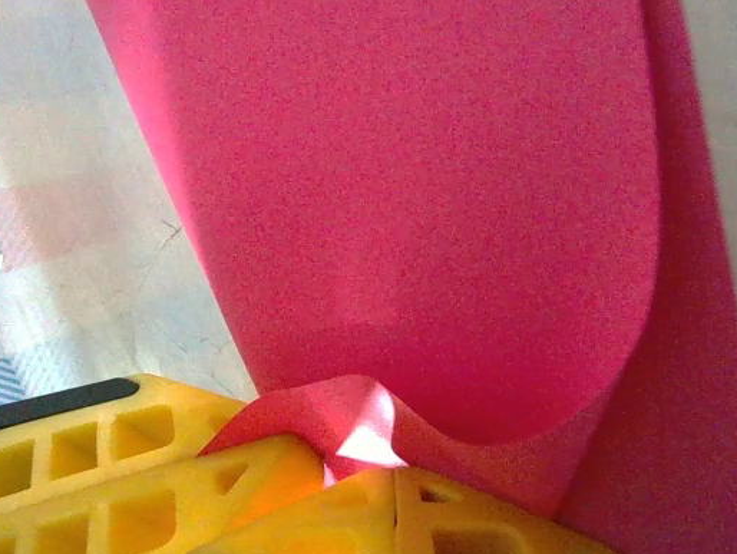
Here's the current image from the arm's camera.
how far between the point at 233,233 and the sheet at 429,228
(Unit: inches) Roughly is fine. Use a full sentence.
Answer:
A string stretched from the point at 233,233 to the sheet at 429,228 would measure 2 inches.
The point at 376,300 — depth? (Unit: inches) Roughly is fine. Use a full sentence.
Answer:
Looking through the camera, the point at 376,300 is about 3 inches away.
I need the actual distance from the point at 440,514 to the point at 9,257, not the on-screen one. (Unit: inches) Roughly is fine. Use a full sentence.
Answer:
The actual distance between the point at 440,514 and the point at 9,257 is close to 13 inches.
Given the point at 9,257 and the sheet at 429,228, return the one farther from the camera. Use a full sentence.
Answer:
Comparing the point at 9,257 with the sheet at 429,228, the object at greater depth is the point at 9,257.
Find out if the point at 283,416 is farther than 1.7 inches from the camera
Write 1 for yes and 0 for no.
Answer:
1
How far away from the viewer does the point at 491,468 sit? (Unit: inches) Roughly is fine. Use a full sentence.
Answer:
The range from the camera to the point at 491,468 is 3 inches.
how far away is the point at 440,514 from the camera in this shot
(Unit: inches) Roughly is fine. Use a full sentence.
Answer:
The z-distance from the camera to the point at 440,514 is 3 inches.
